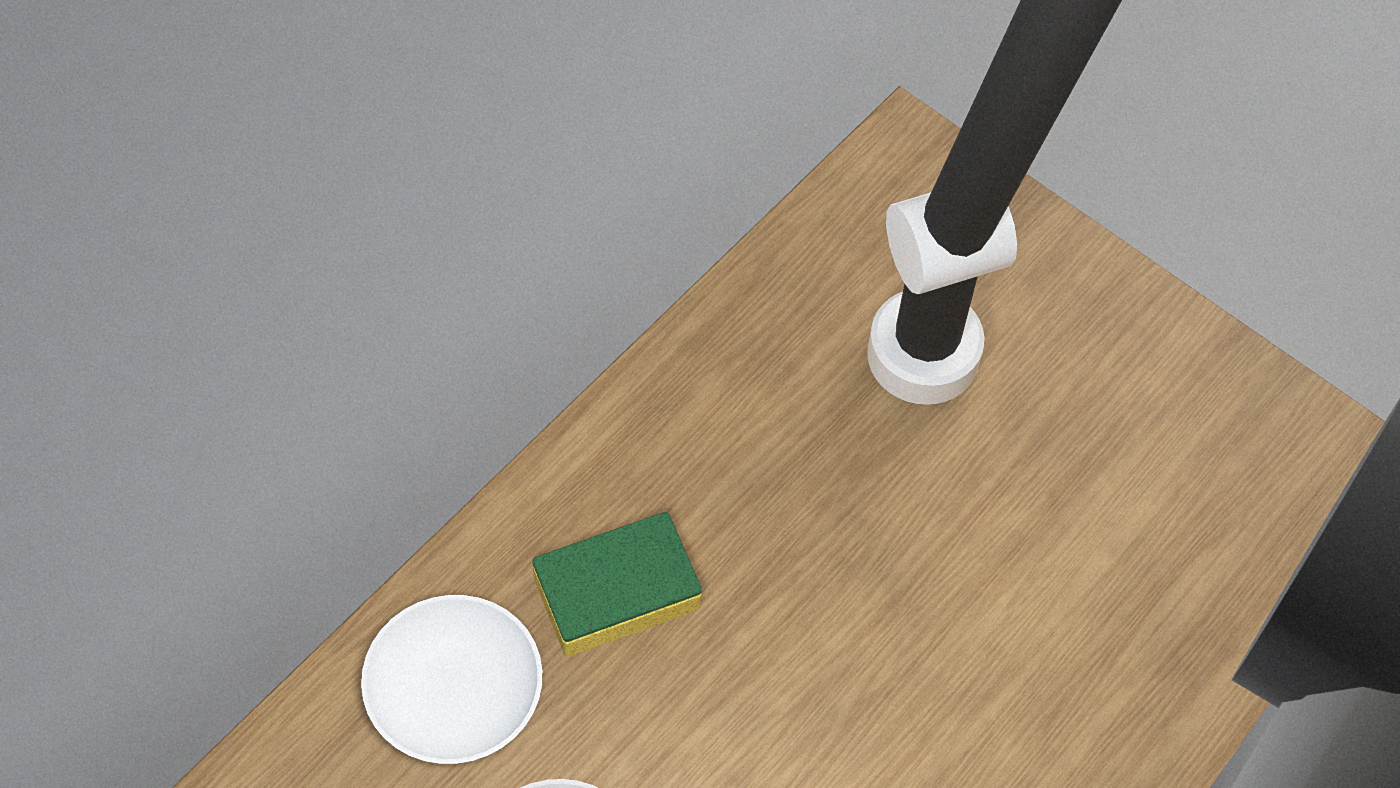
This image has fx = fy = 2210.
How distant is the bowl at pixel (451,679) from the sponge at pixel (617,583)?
It's about 0.12 m.
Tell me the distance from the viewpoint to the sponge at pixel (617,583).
The camera is 1.44 m from the sponge at pixel (617,583).
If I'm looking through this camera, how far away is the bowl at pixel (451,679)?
Roughly 1.43 m from the viewpoint.
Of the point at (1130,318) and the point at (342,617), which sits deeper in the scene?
The point at (342,617) is farther.
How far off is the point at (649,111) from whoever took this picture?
About 2.51 m.
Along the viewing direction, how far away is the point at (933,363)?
1.52 m or so.
